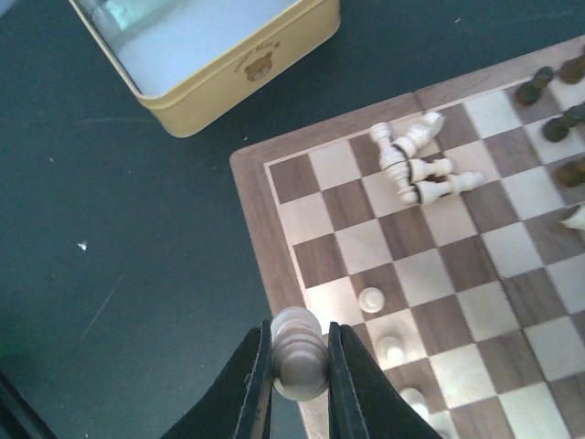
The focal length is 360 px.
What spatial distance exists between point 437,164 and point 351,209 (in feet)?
0.207

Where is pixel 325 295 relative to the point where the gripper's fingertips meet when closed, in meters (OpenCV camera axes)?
(0.021, 0.016, 0.138)

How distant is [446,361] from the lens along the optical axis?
0.214 meters

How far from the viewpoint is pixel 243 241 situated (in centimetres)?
27.3

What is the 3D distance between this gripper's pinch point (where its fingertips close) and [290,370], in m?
0.012

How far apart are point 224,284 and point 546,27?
32.8 cm

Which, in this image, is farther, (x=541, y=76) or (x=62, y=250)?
(x=62, y=250)

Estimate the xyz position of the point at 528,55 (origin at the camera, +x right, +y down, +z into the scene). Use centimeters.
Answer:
(17.4, -12.0, 25.6)

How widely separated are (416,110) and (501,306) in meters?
0.143

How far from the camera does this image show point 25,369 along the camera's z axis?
0.271 metres

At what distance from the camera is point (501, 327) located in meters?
0.215

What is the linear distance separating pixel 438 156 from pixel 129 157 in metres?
0.247

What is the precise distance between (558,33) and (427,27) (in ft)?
0.332

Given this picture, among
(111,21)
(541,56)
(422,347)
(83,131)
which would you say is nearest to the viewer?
(422,347)

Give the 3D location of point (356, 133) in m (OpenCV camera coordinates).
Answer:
(0.049, -0.062, 0.257)

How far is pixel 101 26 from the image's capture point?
0.340 meters

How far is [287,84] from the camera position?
0.303 m

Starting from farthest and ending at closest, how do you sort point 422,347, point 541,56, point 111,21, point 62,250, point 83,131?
point 111,21 → point 83,131 → point 62,250 → point 541,56 → point 422,347

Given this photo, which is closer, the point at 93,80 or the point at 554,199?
the point at 554,199

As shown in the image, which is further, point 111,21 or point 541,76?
point 111,21

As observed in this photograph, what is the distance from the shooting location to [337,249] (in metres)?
0.240

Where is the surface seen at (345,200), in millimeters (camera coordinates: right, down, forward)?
(39, -14, 247)

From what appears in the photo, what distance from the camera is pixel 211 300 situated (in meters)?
0.266

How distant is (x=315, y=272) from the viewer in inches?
9.36

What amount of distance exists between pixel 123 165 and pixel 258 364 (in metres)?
0.281

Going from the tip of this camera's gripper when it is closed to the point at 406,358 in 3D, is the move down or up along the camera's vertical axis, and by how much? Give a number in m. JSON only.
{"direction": "down", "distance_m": 0.051}

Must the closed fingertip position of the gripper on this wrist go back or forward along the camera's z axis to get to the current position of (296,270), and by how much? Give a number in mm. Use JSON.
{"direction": "forward", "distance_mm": 144}
